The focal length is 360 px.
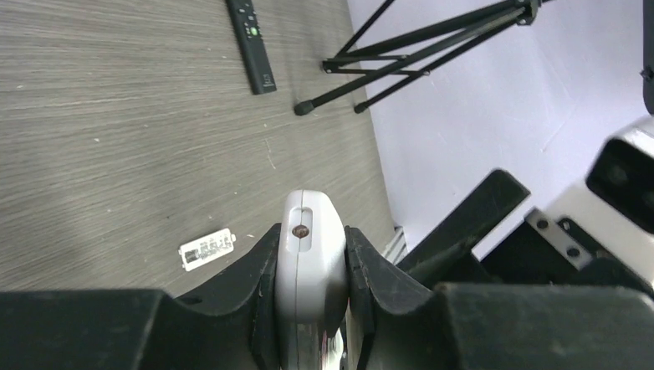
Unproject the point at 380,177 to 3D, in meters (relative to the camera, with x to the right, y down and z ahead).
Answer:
(0.116, -0.015, 0.779)

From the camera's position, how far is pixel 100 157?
0.864 ft

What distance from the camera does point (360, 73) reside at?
585 millimetres

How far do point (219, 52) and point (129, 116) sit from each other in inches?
5.54

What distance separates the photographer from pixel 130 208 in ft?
0.916

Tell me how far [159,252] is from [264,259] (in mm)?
232

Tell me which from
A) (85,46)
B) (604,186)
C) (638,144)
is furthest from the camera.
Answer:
(85,46)

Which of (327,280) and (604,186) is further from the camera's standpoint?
(604,186)

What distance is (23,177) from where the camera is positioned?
0.724 ft

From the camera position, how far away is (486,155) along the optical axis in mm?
727

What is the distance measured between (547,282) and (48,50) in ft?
1.132

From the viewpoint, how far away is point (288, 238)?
107mm

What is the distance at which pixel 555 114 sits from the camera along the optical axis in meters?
0.665

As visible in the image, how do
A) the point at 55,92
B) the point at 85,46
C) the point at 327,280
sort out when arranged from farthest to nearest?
the point at 85,46 > the point at 55,92 > the point at 327,280

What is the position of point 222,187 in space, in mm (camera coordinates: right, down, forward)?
(-108, 2, 369)

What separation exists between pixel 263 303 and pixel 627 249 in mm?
189

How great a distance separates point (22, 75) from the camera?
22.7cm

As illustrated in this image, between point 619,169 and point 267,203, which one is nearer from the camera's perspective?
point 619,169

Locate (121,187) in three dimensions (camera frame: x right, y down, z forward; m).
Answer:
(-0.159, 0.002, 0.275)

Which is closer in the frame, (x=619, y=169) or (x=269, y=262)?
(x=269, y=262)

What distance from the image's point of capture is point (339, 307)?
10.4cm

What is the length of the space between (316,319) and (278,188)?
36.3 cm

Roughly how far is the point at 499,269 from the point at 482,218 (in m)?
0.035
